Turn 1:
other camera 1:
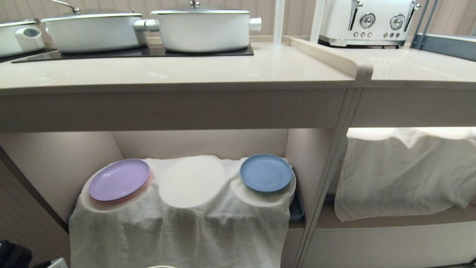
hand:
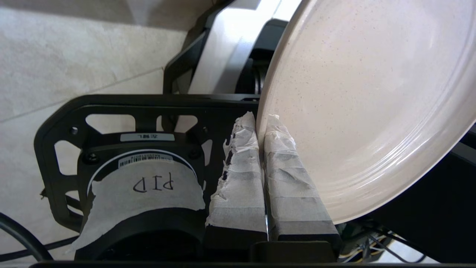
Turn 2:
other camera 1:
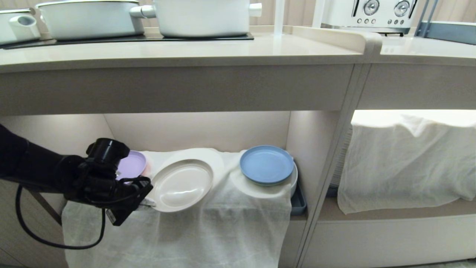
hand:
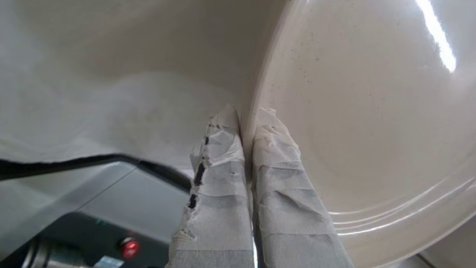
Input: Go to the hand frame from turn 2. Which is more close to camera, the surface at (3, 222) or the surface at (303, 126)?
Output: It looks like the surface at (303, 126) is nearer.
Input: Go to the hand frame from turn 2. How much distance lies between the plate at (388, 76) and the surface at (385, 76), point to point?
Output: Roughly 0.2 cm in a straight line.
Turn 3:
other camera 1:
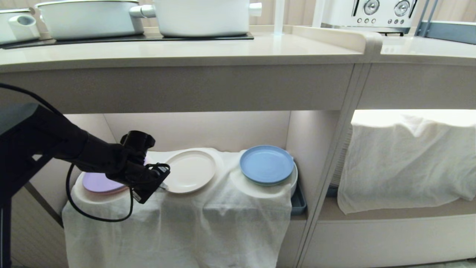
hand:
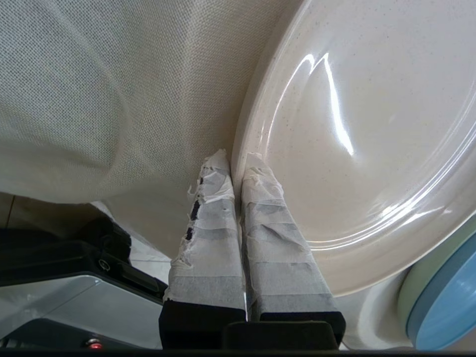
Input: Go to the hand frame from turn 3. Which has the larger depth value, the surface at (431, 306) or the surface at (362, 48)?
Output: The surface at (431, 306).
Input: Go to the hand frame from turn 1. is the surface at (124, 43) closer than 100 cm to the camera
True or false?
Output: true
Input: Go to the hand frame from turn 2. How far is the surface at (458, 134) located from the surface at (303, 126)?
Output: It's about 10.7 cm.
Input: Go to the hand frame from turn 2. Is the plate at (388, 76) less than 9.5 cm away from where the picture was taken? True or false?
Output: false
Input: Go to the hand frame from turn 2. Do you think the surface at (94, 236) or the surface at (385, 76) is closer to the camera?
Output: The surface at (385, 76) is closer to the camera.
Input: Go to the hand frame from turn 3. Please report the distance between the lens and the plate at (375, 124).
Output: About 18.7 cm.
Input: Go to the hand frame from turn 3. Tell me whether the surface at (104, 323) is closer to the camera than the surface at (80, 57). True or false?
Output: false
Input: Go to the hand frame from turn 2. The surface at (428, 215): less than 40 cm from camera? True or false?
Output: true
